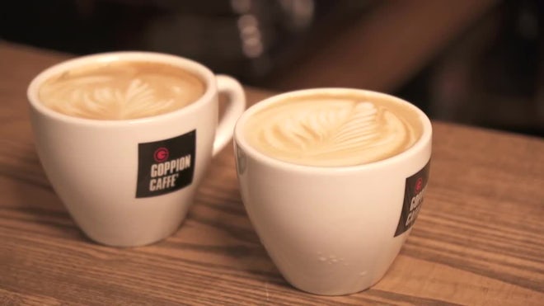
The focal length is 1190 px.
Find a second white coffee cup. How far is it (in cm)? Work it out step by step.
Location: (328, 192)
Edge pixels: (310, 90), (353, 291)
Apparent size = √((353 − 310)² + (291 − 90)²) = 206 px
True size ≈ 9.3 cm
Depth = focal length × true size ÷ apparent size = 1190 × 9.3 ÷ 206 = 53.7 cm
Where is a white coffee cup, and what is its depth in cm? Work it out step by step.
Location: (133, 156)
Edge pixels: (53, 187), (243, 108)
Apparent size = √((243 − 53)² + (187 − 108)²) = 206 px
True size ≈ 10.0 cm
Depth = focal length × true size ÷ apparent size = 1190 × 10.0 ÷ 206 = 57.8 cm
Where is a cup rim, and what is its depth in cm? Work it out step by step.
Location: (325, 168)
Edge pixels: (233, 134), (431, 132)
Apparent size = √((431 − 233)² + (134 − 132)²) = 198 px
True size ≈ 8.8 cm
Depth = focal length × true size ÷ apparent size = 1190 × 8.8 ÷ 198 = 52.9 cm
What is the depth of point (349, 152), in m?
0.54
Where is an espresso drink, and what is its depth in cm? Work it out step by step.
Location: (333, 129)
Edge pixels: (244, 131), (422, 128)
Apparent size = √((422 − 244)² + (131 − 128)²) = 178 px
True size ≈ 8.4 cm
Depth = focal length × true size ÷ apparent size = 1190 × 8.4 ÷ 178 = 56.2 cm
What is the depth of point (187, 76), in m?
0.63
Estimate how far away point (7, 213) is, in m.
0.64
